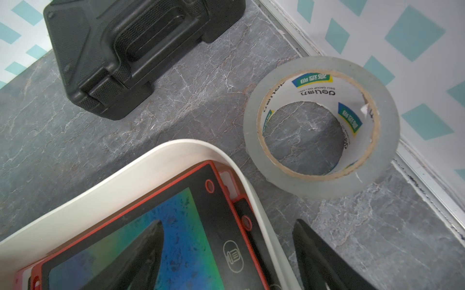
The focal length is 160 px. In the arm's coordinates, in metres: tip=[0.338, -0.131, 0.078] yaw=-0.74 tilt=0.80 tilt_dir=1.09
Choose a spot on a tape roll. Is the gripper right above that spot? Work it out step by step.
Tape roll: at (327, 81)
Spot straight below the gripper: (240, 224)
Gap right in the image ≈ 0.075 m
Gap up in the image ≈ 0.105 m
Image right, in the arm's axes = (cos(yaw), sin(yaw)) = (cos(-0.74), sin(-0.74)) = (0.738, -0.674)
Image up, in the arm's axes = (-sin(yaw), cos(yaw)) = (0.674, 0.738)
Move = gap right × image right + gap up × image up = 0.075 × (0.738, -0.674) + 0.105 × (0.674, 0.738) = (0.126, 0.027) m
New position = tip + move = (0.338, -0.131) + (0.126, 0.027) = (0.464, -0.104) m
Length of the move = √(0.126² + 0.027²) = 0.129 m
Lined up (within 0.02 m)? 0.129 ≥ 0.02, so no
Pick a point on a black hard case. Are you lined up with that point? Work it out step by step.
Black hard case: at (118, 41)
Spot straight below the gripper: (240, 224)
Gap right in the image ≈ -0.139 m
Gap up in the image ≈ 0.180 m
Image right, in the arm's axes = (cos(yaw), sin(yaw)) = (cos(-0.74), sin(-0.74)) = (0.738, -0.674)
Image up, in the arm's axes = (-sin(yaw), cos(yaw)) = (0.674, 0.738)
Move = gap right × image right + gap up × image up = -0.139 × (0.738, -0.674) + 0.180 × (0.674, 0.738) = (0.019, 0.227) m
New position = tip + move = (0.338, -0.131) + (0.019, 0.227) = (0.357, 0.096) m
Length of the move = √(0.019² + 0.227²) = 0.228 m
Lined up (within 0.02 m)? 0.228 ≥ 0.02, so no
